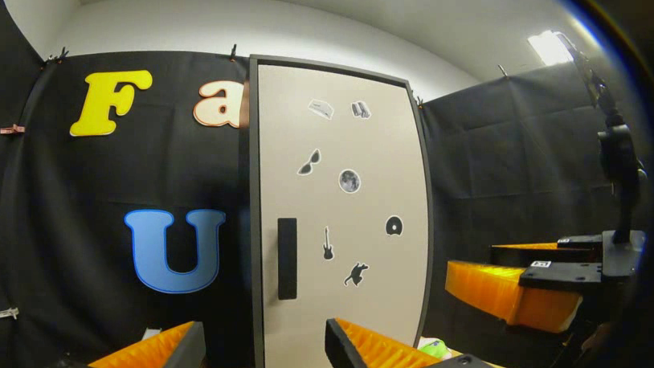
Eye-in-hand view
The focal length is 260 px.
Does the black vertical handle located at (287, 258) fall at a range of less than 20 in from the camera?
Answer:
yes
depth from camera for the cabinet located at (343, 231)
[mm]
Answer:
approx. 425 mm
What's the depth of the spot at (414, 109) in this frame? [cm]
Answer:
approx. 54 cm
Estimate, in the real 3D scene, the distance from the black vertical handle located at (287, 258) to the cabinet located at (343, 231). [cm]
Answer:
approx. 11 cm
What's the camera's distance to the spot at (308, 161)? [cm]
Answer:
approx. 43 cm
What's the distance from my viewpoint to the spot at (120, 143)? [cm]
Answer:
approx. 58 cm
